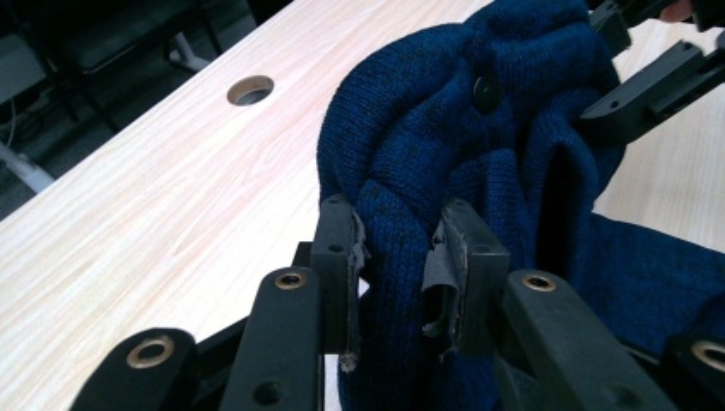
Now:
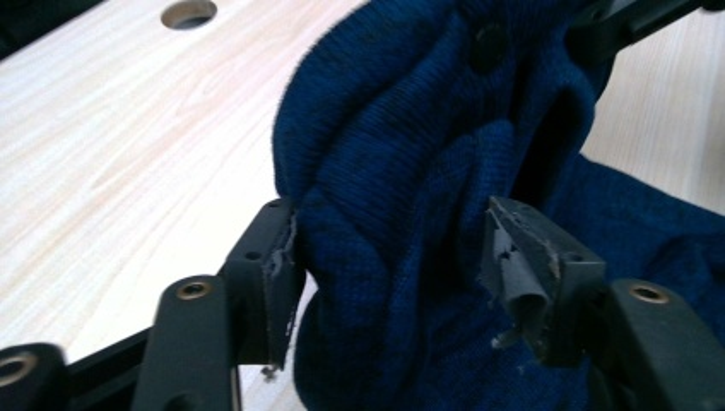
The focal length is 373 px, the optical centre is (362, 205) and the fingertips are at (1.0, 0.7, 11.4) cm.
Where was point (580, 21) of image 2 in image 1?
[597, 112]
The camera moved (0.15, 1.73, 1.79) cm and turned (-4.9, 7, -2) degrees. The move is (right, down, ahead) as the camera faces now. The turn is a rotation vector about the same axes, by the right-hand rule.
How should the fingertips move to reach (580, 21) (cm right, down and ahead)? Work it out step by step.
Same point in image 1: (597, 112)
Lens distortion: small
Corrected for the turn = (597, 112) rotated by (4.9, -7, 2) degrees = (546, 92)
Disparity in y = 92 − 21 = 71 px
Pixels from centre = 92 − 205 = -113 px
Depth = (focal length × move down − pixels from centre × move ahead) ÷ disparity = (373 × 1.73 − (-113) × 1.79) ÷ 71 = (645.29 − (-202.27)) ÷ 71 = 847.56 ÷ 71 = 11.9 cm
Right of the camera = (x − centre x) × depth ÷ focal length = (580 − 362) × 11.9 ÷ 373 = 7.0 cm
Down from the camera = (y − centre y) × depth ÷ focal length = (21 − 205) × 11.9 ÷ 373 = -5.9 cm
From the fingertips = (right, down, depth) − fingertips = (7.0, -5.9, 11.9) − (1.0, 0.7, 11.4) = (6.0, -6.6, 0.5) cm
Between the fingers? no
